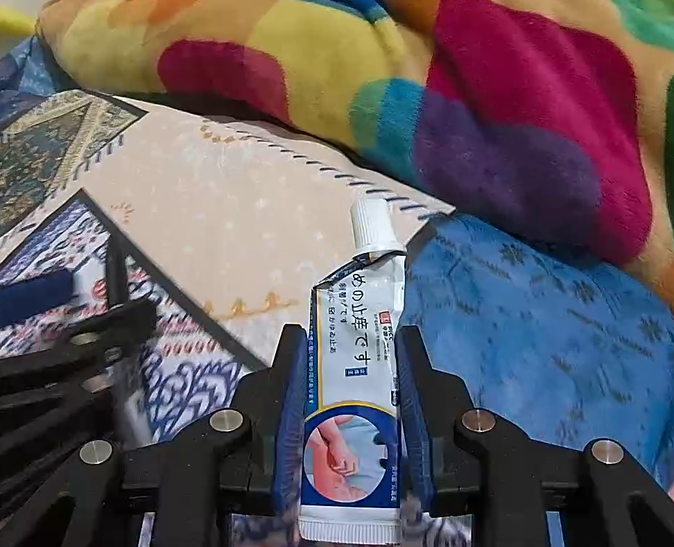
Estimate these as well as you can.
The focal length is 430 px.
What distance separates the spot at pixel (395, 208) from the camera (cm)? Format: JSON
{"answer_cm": 19.8}
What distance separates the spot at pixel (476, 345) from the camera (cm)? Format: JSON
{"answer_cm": 15.7}
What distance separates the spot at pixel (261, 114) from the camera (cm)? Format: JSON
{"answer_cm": 29.7}
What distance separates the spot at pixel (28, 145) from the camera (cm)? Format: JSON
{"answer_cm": 29.0}
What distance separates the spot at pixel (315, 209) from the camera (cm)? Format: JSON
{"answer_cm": 20.3}
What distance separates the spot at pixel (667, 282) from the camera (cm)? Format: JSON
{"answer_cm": 17.7}
